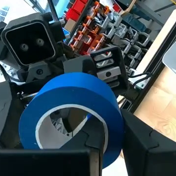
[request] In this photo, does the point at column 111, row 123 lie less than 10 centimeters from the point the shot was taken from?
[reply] Yes.
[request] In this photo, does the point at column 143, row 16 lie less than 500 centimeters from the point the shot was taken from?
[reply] Yes.
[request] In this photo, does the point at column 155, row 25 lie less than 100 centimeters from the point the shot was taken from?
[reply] No.
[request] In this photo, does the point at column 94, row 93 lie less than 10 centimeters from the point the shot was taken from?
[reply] Yes.
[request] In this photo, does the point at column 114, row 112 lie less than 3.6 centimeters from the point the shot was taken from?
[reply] No.
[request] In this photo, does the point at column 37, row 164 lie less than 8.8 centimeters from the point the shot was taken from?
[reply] Yes.
